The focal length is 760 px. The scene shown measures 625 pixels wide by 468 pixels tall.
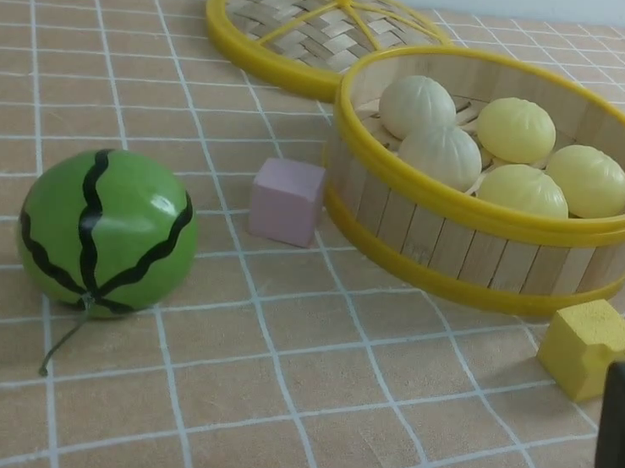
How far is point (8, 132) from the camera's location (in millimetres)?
481

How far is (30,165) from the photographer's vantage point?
458 millimetres

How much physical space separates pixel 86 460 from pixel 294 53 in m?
0.38

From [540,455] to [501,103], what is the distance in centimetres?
25.2

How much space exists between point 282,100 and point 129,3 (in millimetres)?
182

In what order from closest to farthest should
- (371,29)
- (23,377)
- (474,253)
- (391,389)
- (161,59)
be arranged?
1. (23,377)
2. (391,389)
3. (474,253)
4. (161,59)
5. (371,29)

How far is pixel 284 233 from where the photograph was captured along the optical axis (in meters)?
0.44

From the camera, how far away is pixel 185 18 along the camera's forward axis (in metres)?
0.67

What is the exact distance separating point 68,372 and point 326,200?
7.42 inches

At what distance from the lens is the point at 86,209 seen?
33.1 cm

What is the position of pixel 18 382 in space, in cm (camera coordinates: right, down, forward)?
(-12.1, 6.2, 33.6)

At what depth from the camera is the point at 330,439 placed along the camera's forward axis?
0.34 meters

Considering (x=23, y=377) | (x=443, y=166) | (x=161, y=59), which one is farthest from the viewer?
(x=161, y=59)

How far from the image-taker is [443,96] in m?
0.50

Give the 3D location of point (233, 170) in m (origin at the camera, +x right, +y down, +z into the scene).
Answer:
(-0.050, -0.041, 0.493)

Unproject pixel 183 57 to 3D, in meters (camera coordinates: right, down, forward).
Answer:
(-0.098, -0.136, 0.605)

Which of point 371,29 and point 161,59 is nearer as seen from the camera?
point 161,59

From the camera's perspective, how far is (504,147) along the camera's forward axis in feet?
1.60

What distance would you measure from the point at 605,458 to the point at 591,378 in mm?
282

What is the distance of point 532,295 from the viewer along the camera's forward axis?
1.380 feet

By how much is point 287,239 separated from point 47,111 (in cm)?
18.3

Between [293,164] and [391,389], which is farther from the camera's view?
[293,164]
